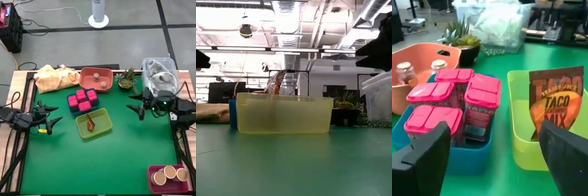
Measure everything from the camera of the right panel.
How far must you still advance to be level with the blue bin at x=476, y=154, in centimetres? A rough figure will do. Looks like 8 cm.
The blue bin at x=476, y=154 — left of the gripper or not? Yes.
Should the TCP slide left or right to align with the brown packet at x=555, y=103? Hmm, right.
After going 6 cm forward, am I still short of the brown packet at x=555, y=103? Yes.
